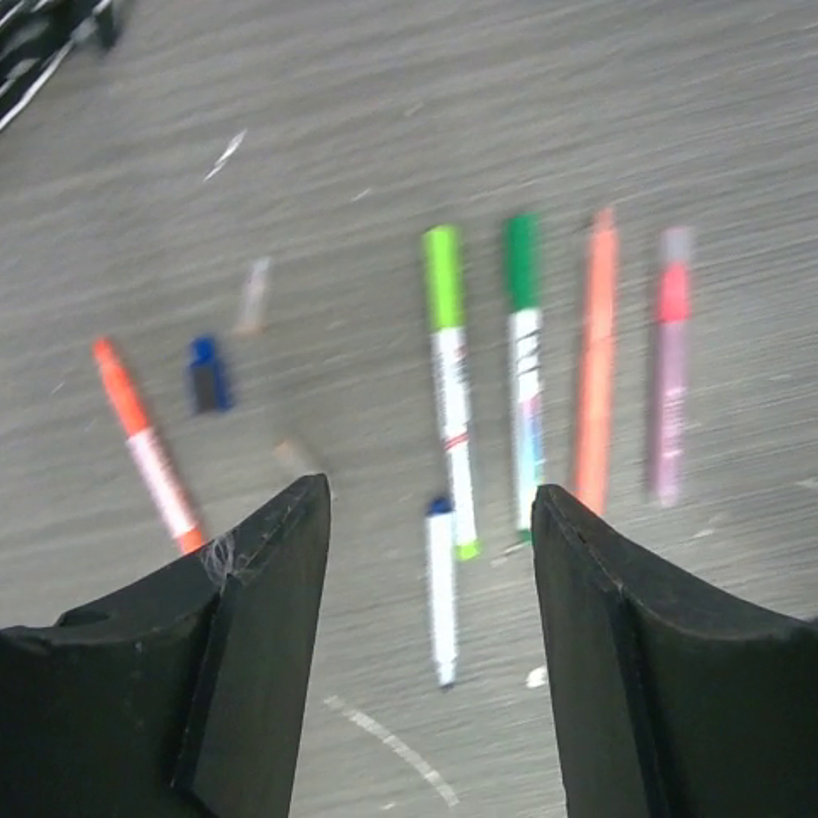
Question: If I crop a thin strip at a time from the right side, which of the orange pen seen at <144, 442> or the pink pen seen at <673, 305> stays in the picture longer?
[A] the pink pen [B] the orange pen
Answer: B

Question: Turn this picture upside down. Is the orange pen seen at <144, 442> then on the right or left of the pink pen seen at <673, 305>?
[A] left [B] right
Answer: B

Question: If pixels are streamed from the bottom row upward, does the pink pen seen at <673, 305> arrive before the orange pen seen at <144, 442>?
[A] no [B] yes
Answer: A

